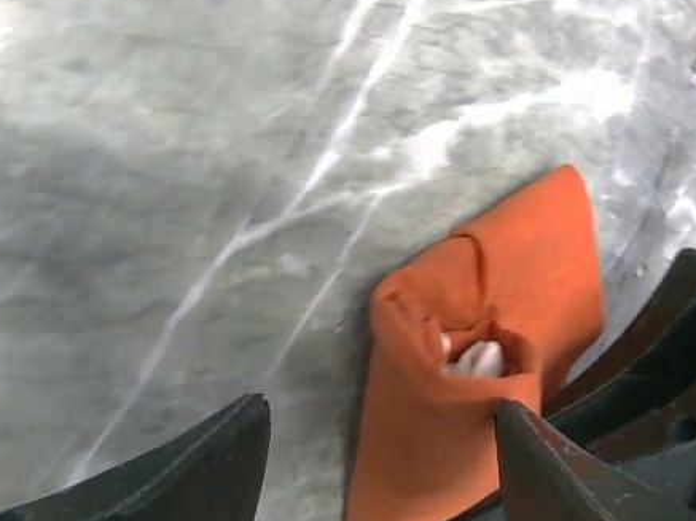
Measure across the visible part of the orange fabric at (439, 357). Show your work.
Real span ≈ 5.0 cm
Edges: (372, 328), (540, 402)
Span in the image = √((540 − 372)² + (402 − 328)²) = 184 px
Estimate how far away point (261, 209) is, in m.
0.157
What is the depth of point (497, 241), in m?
0.192
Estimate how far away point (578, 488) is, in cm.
9.0
